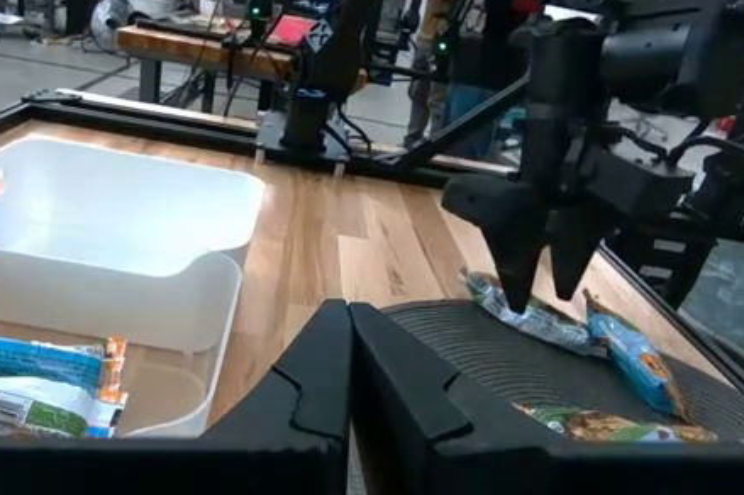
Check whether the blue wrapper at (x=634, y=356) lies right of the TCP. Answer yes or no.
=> Yes.
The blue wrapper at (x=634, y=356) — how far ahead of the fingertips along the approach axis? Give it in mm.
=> 236
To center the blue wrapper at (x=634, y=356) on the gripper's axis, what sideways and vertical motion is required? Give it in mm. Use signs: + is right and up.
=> 220, -155
